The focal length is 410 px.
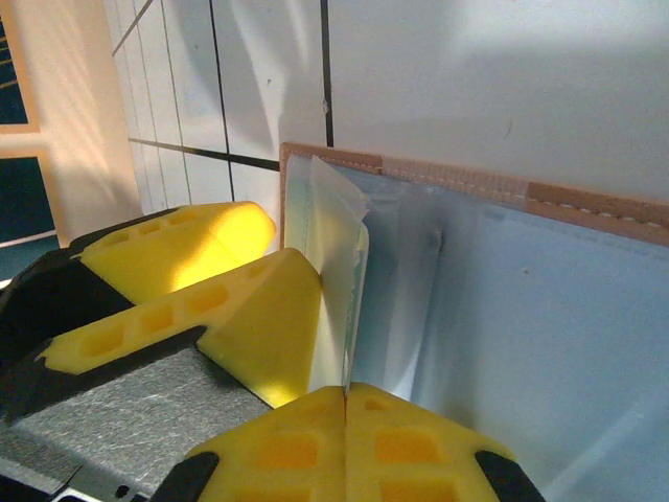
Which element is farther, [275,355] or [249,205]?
[249,205]

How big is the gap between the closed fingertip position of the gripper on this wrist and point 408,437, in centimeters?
2.6

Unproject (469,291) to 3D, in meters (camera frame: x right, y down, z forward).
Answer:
(0.030, 0.008, 0.090)

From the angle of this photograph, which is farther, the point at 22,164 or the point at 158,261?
the point at 22,164

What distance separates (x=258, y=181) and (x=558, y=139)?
13.5 centimetres

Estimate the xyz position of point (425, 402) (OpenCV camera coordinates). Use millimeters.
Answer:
(25, 39, 111)

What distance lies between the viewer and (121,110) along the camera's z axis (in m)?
0.600

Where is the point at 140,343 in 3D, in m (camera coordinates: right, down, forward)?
(-0.040, 0.018, 0.085)

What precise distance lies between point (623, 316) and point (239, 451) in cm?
6.4

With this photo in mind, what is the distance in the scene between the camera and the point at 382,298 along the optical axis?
114 mm

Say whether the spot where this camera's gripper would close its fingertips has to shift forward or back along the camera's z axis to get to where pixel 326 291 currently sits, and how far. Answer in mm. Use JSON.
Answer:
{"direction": "forward", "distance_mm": 25}

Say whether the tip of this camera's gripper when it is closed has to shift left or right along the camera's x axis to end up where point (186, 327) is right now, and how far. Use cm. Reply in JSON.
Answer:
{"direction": "left", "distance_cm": 3.3}

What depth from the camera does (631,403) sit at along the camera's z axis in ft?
0.215

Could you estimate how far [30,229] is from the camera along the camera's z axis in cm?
57.8

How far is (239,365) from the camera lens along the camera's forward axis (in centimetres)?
8.4

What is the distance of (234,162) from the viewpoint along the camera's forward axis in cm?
20.4

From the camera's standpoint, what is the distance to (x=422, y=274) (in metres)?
0.099

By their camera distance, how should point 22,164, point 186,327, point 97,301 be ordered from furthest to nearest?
point 22,164 > point 97,301 > point 186,327

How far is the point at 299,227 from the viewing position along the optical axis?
0.478ft

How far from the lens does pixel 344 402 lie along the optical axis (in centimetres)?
8.0

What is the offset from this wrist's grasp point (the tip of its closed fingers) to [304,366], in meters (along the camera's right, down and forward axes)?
(-0.009, -0.007, 0.008)

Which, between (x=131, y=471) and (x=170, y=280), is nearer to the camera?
(x=131, y=471)

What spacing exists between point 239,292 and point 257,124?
0.099 meters

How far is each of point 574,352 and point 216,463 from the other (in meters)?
0.063

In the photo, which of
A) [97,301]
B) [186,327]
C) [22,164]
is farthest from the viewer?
[22,164]

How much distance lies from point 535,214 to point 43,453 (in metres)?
0.100

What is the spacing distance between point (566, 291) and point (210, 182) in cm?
21.6
